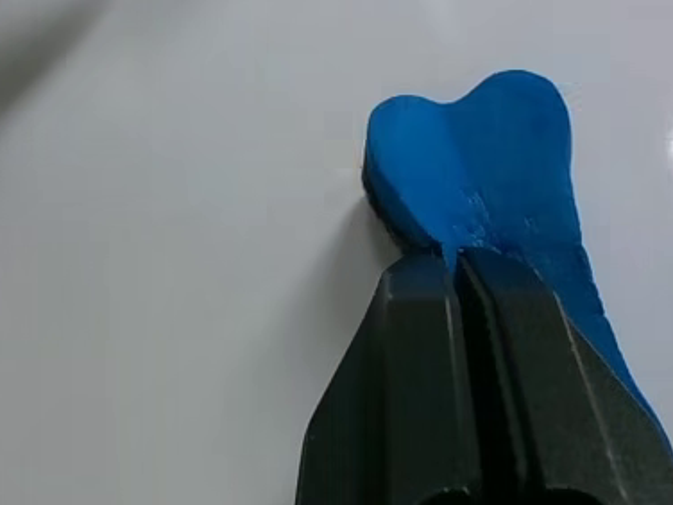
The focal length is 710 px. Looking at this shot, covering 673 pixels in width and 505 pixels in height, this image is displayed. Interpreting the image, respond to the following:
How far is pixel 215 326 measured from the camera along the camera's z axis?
0.123 m

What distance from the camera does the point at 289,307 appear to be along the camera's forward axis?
0.396ft

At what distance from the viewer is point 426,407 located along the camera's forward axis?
64 millimetres

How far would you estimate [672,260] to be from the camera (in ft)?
0.365

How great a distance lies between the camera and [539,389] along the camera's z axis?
0.065 m

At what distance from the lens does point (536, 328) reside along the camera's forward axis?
2.78 inches

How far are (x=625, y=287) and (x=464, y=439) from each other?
0.209 ft

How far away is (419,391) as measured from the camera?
65 mm

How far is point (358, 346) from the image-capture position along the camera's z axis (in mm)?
76

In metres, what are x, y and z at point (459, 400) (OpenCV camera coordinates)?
(0.011, 0.013, 0.065)

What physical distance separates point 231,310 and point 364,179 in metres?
0.032

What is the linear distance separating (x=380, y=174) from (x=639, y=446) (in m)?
0.059

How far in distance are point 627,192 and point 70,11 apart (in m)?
0.130

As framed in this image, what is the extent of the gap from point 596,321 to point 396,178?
3.6 cm

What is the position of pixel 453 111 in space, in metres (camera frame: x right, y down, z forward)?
(0.019, -0.023, 0.115)

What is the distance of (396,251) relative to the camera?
12.2 centimetres

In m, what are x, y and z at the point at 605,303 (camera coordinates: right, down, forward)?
(0.044, 0.008, 0.114)
